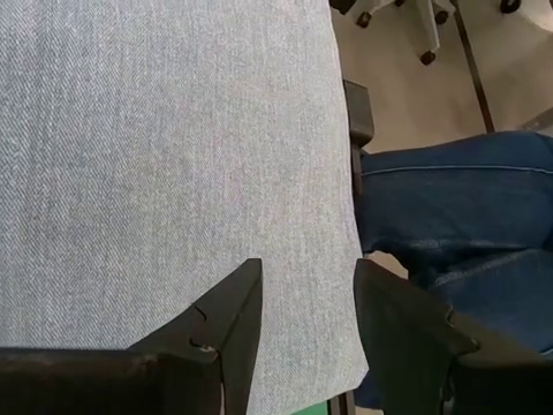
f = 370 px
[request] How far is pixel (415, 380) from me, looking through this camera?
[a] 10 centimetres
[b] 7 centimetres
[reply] b
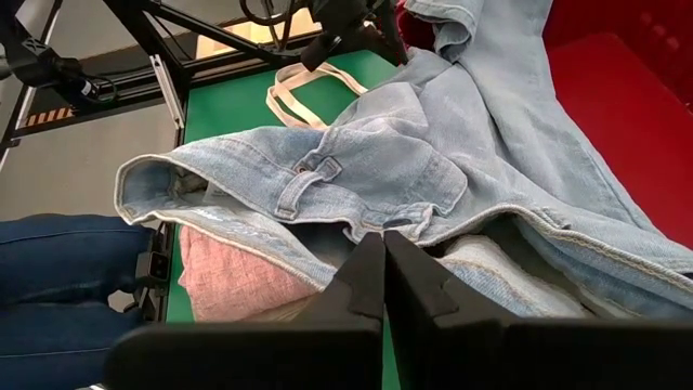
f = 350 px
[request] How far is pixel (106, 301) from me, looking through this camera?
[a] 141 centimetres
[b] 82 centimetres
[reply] b
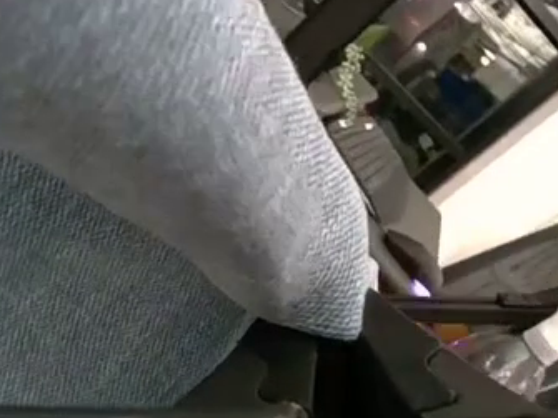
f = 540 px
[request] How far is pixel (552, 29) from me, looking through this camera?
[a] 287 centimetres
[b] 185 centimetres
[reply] a
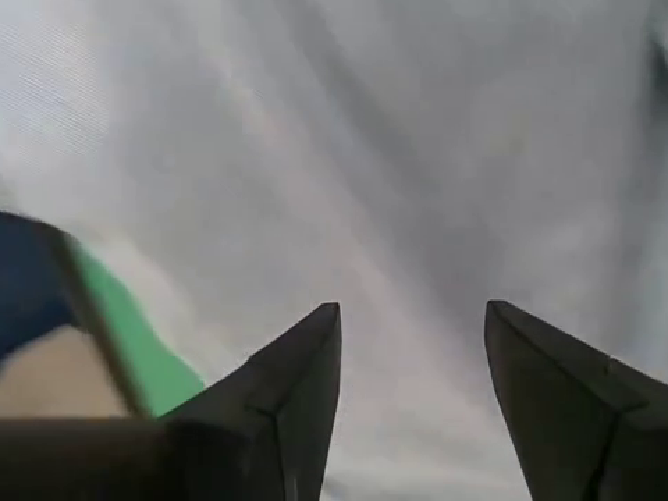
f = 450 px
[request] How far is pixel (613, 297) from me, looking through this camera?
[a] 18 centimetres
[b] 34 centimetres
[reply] a
